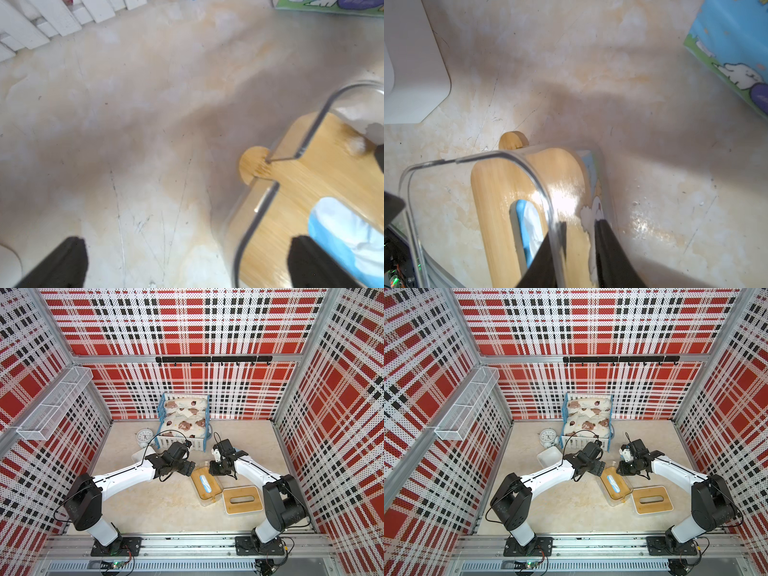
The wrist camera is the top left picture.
1. what's the side-to-side gap from the fingers to the wooden slotted plate at pixel (340,174)
3.5 in to the right to line up with the wooden slotted plate at pixel (340,174).
2. Ignoring left-right and up-down, how far ahead of the fingers along the tool axis is the wooden slotted plate at pixel (340,174)?
2.0 in or so.
